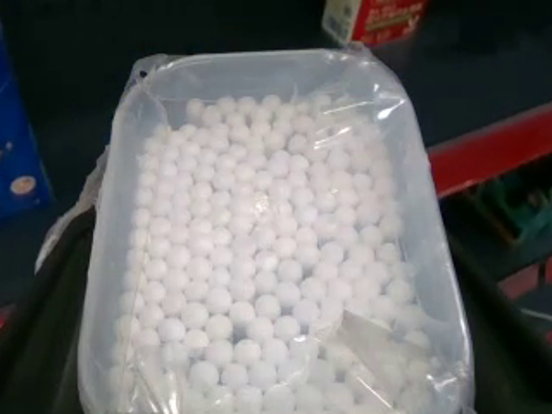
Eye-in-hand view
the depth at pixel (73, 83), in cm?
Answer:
Looks like 45.6 centimeters.
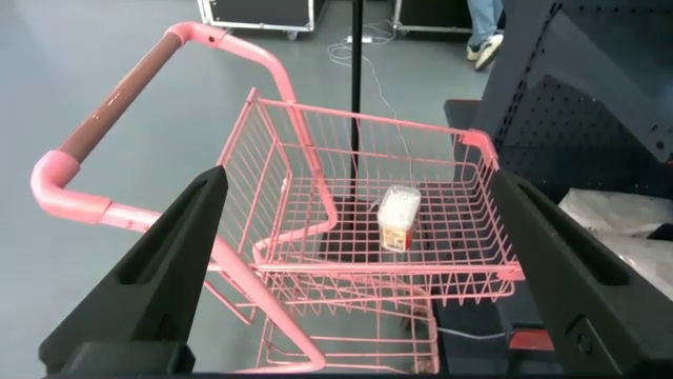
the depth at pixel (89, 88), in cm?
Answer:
Looks like 199.5 centimeters.
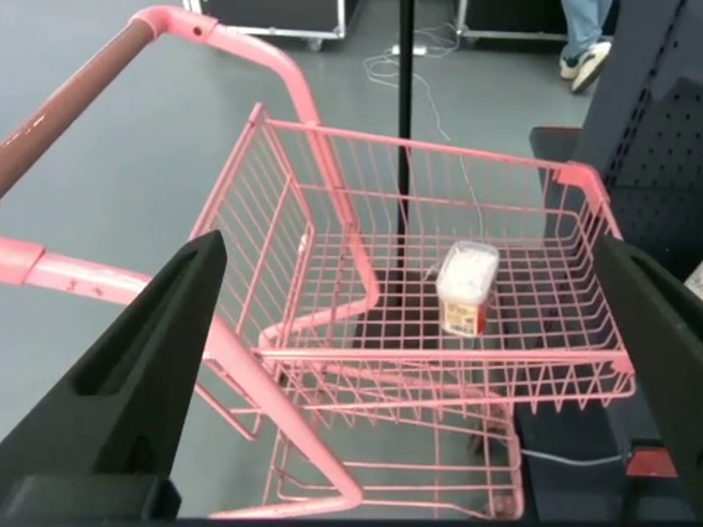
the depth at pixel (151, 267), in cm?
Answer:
Looks like 149.4 centimeters.
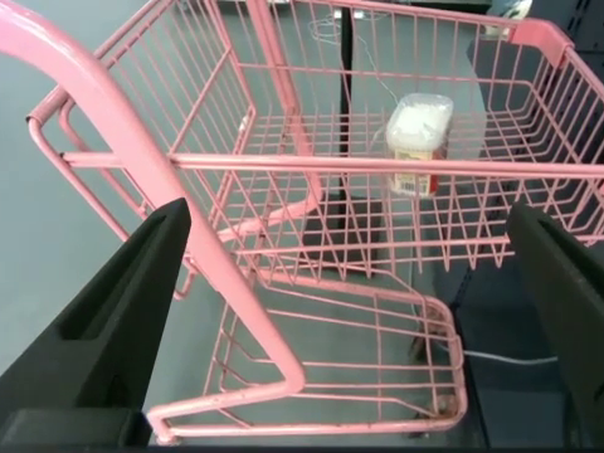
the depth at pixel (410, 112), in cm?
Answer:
Looks like 43.3 centimeters.
